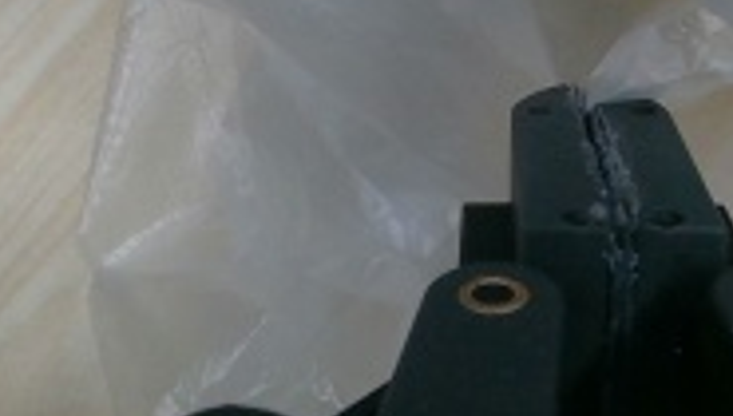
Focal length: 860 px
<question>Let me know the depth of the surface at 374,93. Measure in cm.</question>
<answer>approx. 16.9 cm</answer>
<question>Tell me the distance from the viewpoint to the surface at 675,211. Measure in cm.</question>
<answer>approx. 7.9 cm</answer>
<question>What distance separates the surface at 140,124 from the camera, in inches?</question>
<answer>approx. 6.9 in</answer>
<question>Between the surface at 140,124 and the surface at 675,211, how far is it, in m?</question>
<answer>approx. 0.122 m</answer>
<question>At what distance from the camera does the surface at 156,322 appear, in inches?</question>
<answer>approx. 6.4 in</answer>
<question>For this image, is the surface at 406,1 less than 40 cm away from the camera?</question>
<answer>yes</answer>
